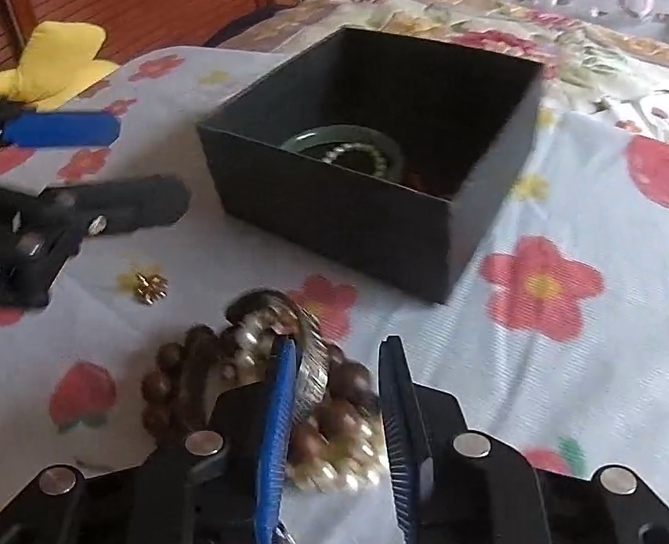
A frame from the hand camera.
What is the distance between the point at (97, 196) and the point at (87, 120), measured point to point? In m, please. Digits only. 0.095
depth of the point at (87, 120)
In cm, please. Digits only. 20.5
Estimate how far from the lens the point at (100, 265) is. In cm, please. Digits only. 23.7
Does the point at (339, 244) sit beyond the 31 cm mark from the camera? No.
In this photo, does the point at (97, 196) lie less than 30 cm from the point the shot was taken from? Yes.
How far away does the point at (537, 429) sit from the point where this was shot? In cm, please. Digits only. 15.6
